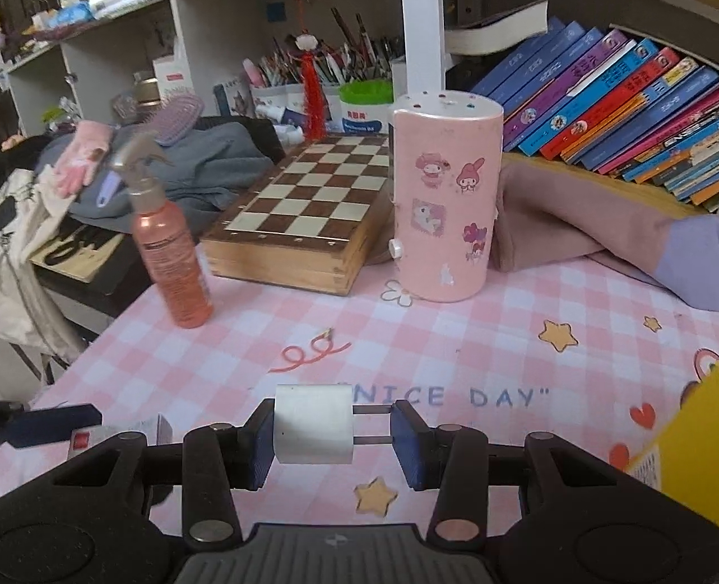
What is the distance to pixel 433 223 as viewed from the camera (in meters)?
0.313

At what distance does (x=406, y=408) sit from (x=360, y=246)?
26.2cm

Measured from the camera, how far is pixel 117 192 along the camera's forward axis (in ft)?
1.557

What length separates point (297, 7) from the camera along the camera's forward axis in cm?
68.0

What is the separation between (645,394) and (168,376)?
1.275ft

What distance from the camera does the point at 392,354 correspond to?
321 millimetres

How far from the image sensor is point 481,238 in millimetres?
326

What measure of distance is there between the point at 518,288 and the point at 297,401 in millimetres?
295

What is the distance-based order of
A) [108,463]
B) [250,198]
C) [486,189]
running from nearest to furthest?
[108,463] < [486,189] < [250,198]

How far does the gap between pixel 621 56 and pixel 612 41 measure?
21 mm

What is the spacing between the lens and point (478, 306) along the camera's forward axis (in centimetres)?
35.5

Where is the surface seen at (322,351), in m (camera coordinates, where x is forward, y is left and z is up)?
(0.326, 0.029, -0.047)

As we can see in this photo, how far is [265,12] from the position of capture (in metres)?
0.703

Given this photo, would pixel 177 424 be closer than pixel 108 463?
No

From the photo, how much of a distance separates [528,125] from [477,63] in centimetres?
10.4

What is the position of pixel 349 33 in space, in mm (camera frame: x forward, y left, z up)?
(629, 11, 451)

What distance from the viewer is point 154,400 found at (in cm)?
29.3

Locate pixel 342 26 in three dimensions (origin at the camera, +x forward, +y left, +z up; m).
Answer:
(0.617, 0.022, 0.460)

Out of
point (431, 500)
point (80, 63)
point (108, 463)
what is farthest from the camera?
point (80, 63)

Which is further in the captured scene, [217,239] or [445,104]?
[217,239]

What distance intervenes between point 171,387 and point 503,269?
312 mm

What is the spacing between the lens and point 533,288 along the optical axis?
0.371 meters

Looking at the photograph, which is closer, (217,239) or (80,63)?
(217,239)
